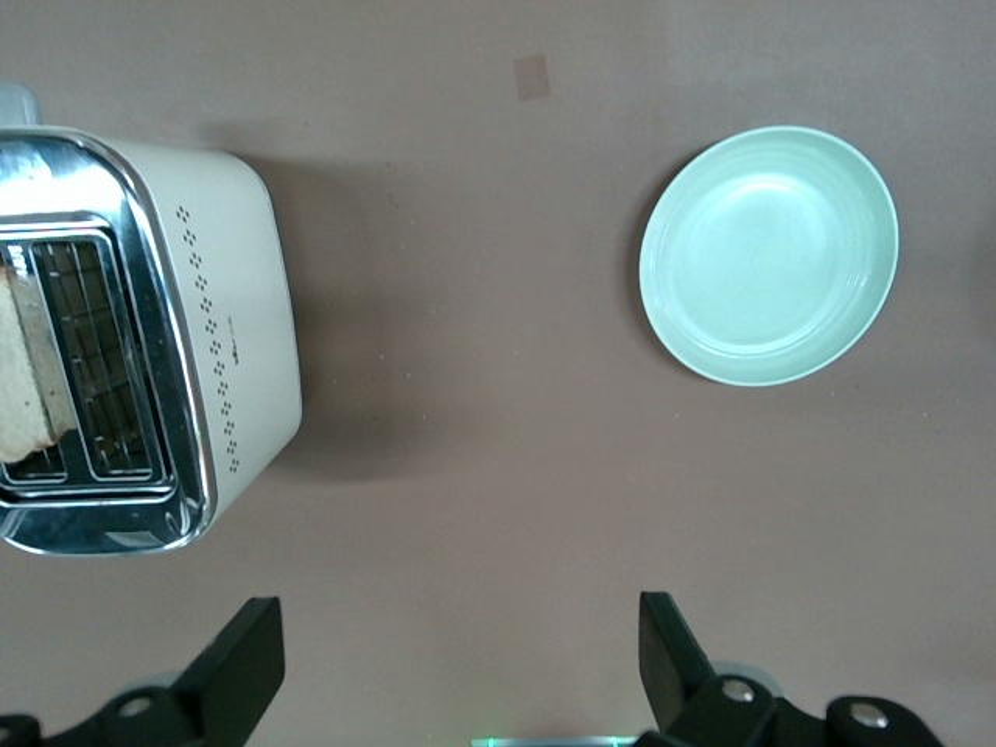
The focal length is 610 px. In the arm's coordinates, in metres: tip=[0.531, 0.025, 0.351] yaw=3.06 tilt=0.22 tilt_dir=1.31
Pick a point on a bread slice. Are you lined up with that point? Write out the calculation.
Bread slice: pixel (36, 403)
Where the gripper would land: (506, 324)
Offset right in the image ≈ -0.257 m
Offset up in the image ≈ 0.001 m
Image right, in the arm's axes = (cos(yaw), sin(yaw)) = (cos(3.06), sin(3.06)) = (-0.997, 0.082)
Image up, in the arm's axes = (-sin(yaw), cos(yaw)) = (-0.082, -0.997)
Move = offset right × image right + offset up × image up = -0.257 × (-0.997, 0.082) + 0.001 × (-0.082, -0.997) = (0.256, -0.022) m
Target = tip + move = (0.531, 0.025) + (0.256, -0.022) = (0.787, 0.003) m
Length of the move = √(0.256² + (-0.022)²) = 0.257 m
Lined up (within 0.02 m)? 0.257 ≥ 0.02, so no
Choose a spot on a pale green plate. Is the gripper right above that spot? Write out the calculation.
Pale green plate: pixel (769, 256)
Where the gripper would land: (506, 324)
Offset right in the image ≈ 0.211 m
Offset up in the image ≈ 0.053 m
Image right, in the arm's axes = (cos(yaw), sin(yaw)) = (cos(3.06), sin(3.06)) = (-0.997, 0.082)
Image up, in the arm's axes = (-sin(yaw), cos(yaw)) = (-0.082, -0.997)
Move = offset right × image right + offset up × image up = 0.211 × (-0.997, 0.082) + 0.053 × (-0.082, -0.997) = (-0.215, -0.036) m
Target = tip + move = (0.531, 0.025) + (-0.215, -0.036) = (0.316, -0.011) m
Length of the move = √((-0.215)² + (-0.036)²) = 0.218 m
Lined up (within 0.02 m)? 0.218 ≥ 0.02, so no
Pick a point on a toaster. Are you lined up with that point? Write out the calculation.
Toaster: pixel (150, 354)
Where the gripper would land: (506, 324)
Offset right in the image ≈ -0.190 m
Offset up in the image ≈ 0.027 m, after correcting for the viewing angle (in raw pixels, the point is below the landing spot)
Image right, in the arm's axes = (cos(yaw), sin(yaw)) = (cos(3.06), sin(3.06)) = (-0.997, 0.082)
Image up, in the arm's axes = (-sin(yaw), cos(yaw)) = (-0.082, -0.997)
Move = offset right × image right + offset up × image up = -0.190 × (-0.997, 0.082) + 0.027 × (-0.082, -0.997) = (0.187, -0.042) m
Target = tip + move = (0.531, 0.025) + (0.187, -0.042) = (0.718, -0.017) m
Length of the move = √(0.187² + (-0.042)²) = 0.192 m
Lined up (within 0.02 m)? 0.192 ≥ 0.02, so no
